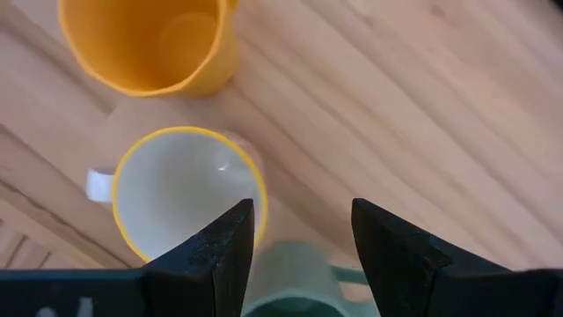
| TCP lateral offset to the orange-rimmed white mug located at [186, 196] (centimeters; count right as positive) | -6.7 |
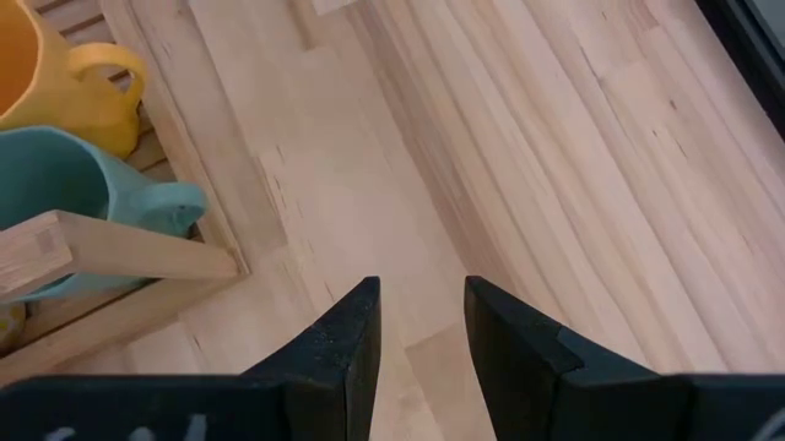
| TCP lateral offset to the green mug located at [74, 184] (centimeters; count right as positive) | -20.0 |
